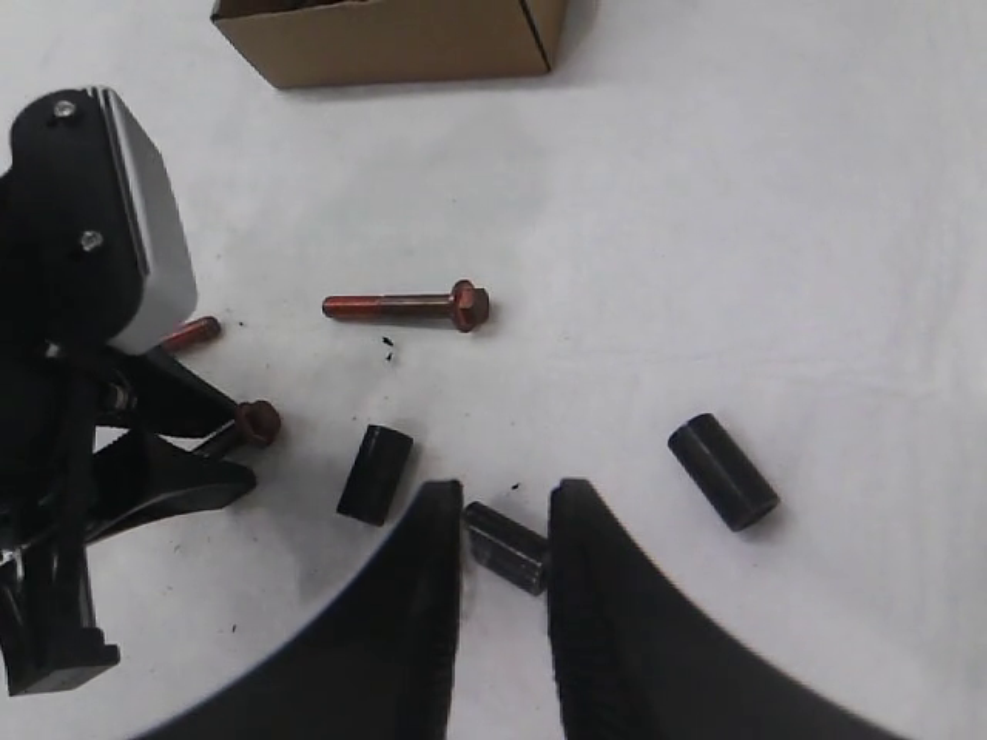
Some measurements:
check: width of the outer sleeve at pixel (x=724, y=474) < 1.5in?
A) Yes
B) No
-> A
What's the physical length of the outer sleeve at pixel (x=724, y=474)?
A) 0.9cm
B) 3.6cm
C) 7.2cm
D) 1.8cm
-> B
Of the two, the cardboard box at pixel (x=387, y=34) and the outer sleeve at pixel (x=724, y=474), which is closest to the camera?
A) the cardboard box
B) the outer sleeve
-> B
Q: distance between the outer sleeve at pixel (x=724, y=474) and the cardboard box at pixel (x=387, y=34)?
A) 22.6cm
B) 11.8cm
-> A
